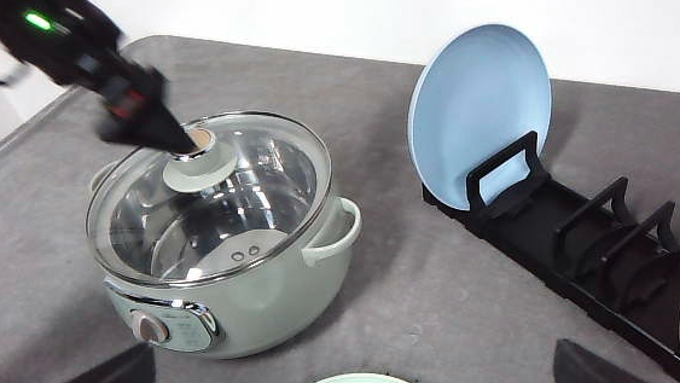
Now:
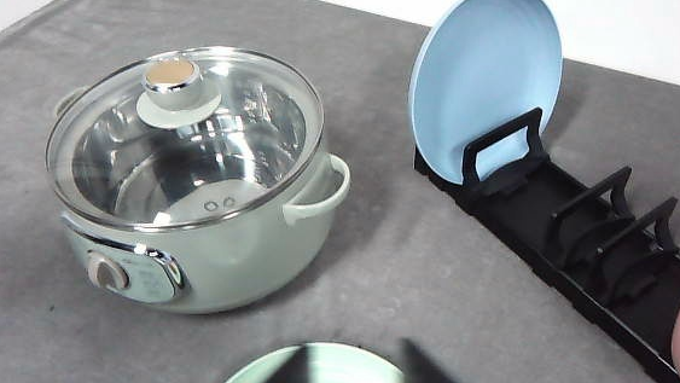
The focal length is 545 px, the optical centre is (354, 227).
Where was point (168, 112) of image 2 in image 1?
[191, 178]
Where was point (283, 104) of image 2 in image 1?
[293, 156]
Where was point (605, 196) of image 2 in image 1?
[607, 206]
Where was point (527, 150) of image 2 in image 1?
[528, 171]
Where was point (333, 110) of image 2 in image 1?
[343, 154]
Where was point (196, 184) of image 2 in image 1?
[222, 237]
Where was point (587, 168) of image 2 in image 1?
[588, 181]
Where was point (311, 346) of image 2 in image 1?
[341, 377]
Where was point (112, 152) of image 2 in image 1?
[144, 217]
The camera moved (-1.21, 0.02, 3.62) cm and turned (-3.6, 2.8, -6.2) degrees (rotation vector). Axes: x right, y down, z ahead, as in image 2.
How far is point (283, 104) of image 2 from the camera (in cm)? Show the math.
Same point in image 1: (293, 156)
Lens distortion: small
Without the rotation = (293, 156) rotated by (3.6, -2.8, 6.2) degrees = (275, 113)
Shift in y = 113 - 104 = 9 px, too small to triangulate
Depth ≈ 53.6 cm
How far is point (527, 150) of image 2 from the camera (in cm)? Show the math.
Same point in image 1: (528, 171)
Lens distortion: small
Without the rotation = (528, 171) rotated by (3.6, -2.8, 6.2) degrees = (507, 155)
Shift in x = 507 - 527 = -20 px
Pixels from centre = 507 - 354 = 153 px
Depth = (focal length · move right - pixels from centre · move ahead) / shift = (545 · (-1.21) - 153 · 3.62) / (-20) = (-659.45 - 553.86) / (-20) = -1213.31 / (-20) = 60.7 cm
